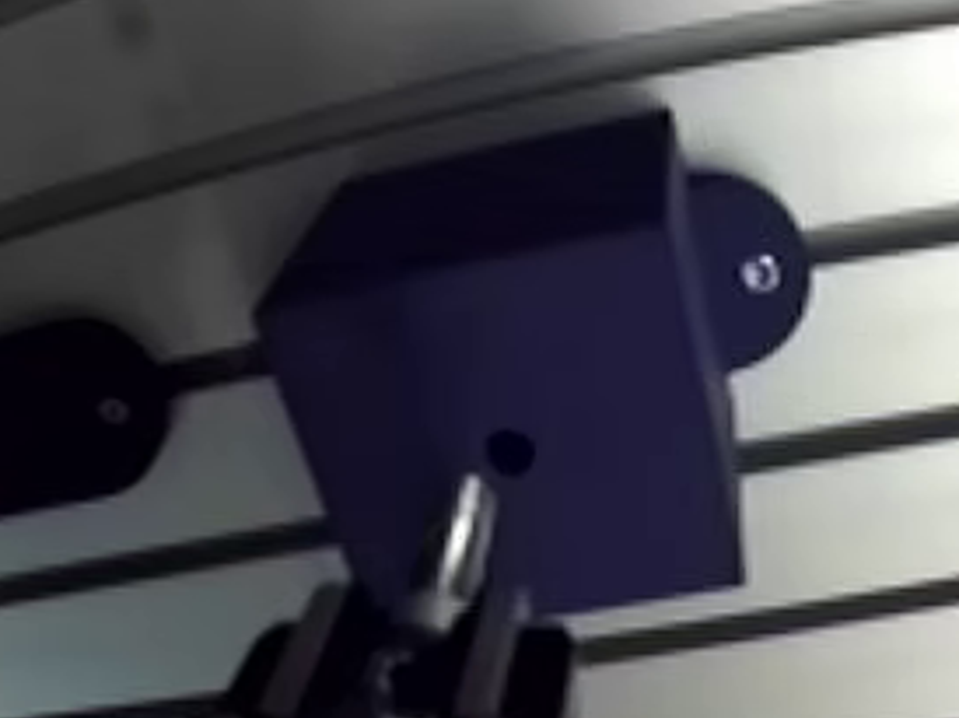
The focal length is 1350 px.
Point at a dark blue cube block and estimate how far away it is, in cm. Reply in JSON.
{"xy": [484, 316], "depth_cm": 22.6}
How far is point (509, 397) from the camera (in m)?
0.23
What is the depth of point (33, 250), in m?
0.29
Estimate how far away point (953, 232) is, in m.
0.29
